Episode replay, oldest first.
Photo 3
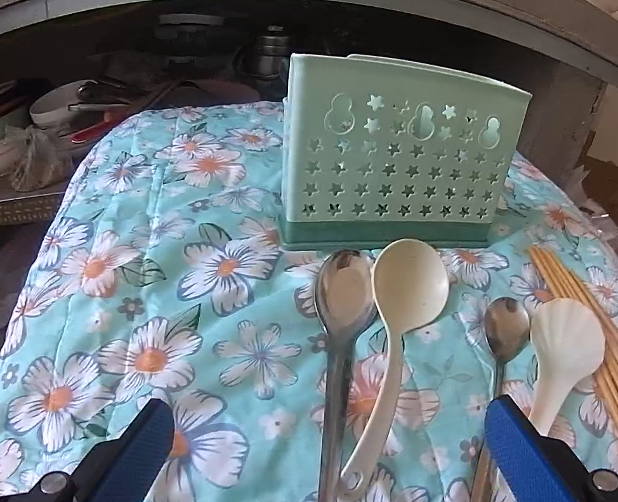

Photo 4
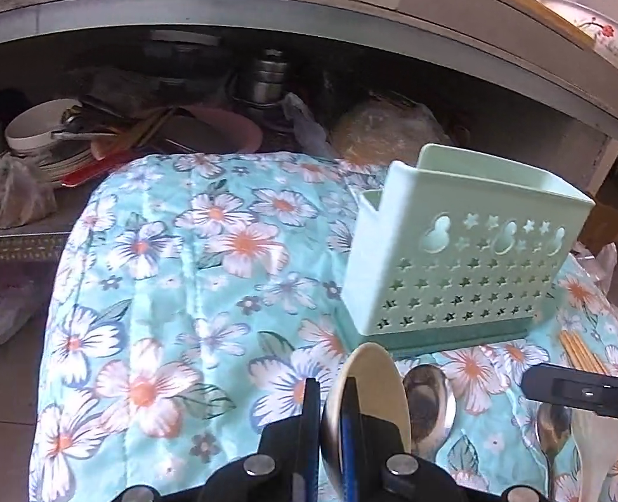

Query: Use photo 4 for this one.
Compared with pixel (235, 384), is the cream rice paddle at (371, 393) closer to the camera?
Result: Yes.
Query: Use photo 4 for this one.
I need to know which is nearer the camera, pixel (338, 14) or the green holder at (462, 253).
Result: Going with the green holder at (462, 253).
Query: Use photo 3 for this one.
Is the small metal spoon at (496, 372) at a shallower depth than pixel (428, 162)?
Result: Yes.
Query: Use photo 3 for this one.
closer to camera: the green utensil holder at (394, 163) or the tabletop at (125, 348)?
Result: Going with the tabletop.
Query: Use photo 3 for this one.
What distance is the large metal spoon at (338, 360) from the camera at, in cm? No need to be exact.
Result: It's 23 cm away.
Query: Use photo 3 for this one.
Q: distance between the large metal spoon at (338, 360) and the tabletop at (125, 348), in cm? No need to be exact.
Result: I'd say 13 cm.
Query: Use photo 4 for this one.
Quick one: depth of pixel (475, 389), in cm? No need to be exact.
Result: Roughly 26 cm from the viewpoint.
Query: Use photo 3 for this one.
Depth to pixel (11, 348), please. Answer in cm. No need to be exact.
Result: Roughly 21 cm from the viewpoint.
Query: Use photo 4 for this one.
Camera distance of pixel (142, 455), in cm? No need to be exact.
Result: The depth is 18 cm.
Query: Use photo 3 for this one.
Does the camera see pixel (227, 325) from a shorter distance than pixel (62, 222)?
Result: Yes.
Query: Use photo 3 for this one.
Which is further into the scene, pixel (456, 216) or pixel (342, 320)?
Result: My answer is pixel (456, 216).
